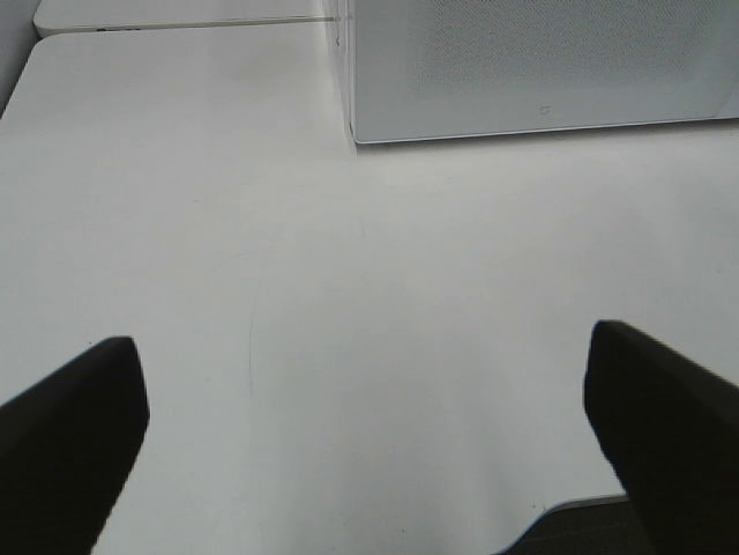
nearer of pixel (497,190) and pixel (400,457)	pixel (400,457)
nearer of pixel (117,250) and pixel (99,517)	pixel (99,517)
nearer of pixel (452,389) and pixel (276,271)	pixel (452,389)
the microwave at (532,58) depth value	19 in
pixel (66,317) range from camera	17 in
